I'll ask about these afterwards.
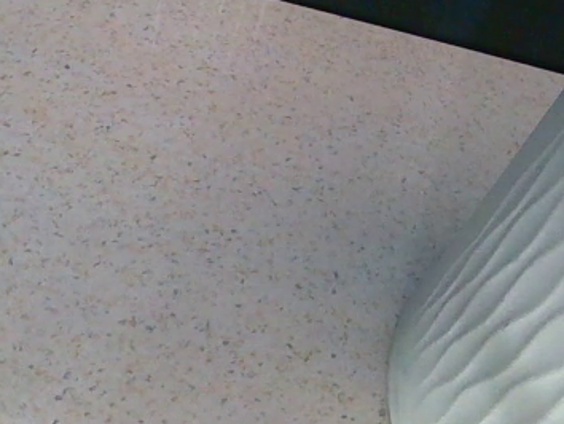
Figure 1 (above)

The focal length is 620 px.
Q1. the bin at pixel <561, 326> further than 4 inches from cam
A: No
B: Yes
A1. B

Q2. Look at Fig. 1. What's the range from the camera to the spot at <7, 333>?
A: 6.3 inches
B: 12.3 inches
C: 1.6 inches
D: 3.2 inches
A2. B

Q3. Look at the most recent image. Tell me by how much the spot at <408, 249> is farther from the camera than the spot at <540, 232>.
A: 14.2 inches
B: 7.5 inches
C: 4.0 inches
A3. B

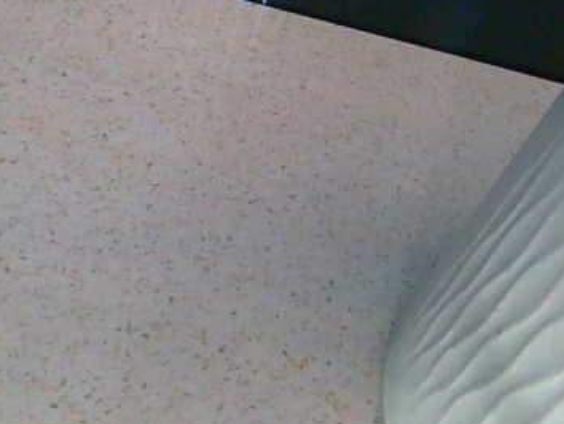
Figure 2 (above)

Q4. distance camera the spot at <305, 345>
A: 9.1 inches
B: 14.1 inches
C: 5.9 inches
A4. B

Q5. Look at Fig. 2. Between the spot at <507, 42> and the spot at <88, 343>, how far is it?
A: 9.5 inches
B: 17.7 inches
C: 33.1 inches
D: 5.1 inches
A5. B

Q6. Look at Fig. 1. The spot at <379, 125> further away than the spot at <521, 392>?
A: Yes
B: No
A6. A

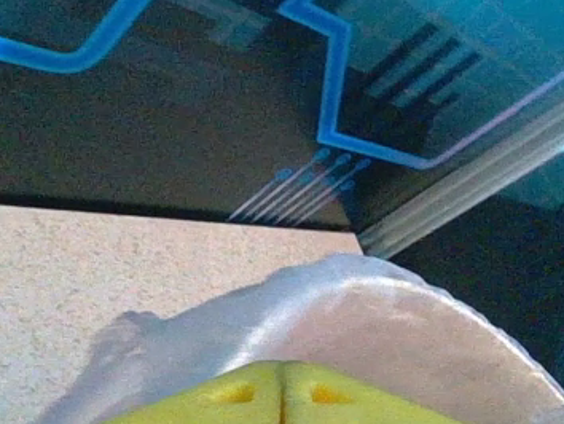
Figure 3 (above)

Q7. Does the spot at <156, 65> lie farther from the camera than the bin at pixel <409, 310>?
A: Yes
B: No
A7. A

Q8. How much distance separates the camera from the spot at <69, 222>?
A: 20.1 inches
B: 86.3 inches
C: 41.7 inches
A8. A

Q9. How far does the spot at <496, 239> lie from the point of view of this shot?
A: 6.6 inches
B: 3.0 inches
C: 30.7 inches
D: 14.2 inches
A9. C

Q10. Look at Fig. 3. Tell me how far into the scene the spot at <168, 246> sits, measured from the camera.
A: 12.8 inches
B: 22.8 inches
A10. B

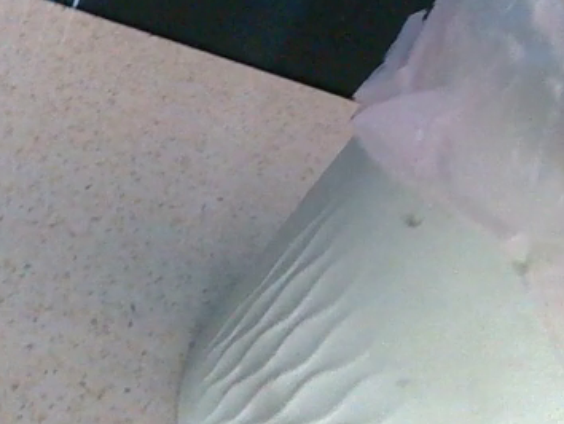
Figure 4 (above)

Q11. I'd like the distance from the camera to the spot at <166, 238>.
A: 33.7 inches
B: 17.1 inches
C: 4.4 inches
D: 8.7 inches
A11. B

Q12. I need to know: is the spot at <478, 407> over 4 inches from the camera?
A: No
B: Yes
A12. B

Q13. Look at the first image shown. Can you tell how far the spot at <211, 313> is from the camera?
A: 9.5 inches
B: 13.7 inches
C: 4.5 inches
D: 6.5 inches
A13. B

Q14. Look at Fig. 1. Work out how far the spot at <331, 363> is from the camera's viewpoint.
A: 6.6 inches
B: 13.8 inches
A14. B

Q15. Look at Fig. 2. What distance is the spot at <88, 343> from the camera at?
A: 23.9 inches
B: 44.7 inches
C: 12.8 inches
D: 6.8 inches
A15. C

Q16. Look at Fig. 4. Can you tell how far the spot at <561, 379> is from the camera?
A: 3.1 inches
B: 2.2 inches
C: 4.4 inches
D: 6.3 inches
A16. D

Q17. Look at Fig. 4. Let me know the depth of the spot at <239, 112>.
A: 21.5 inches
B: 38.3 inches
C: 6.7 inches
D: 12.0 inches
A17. A

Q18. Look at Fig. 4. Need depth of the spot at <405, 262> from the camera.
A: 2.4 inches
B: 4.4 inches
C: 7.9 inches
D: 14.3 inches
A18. C

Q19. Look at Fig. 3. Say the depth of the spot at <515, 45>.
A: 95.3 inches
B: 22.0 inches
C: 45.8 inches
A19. B

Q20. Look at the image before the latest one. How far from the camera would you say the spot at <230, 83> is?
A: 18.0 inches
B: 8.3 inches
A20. A

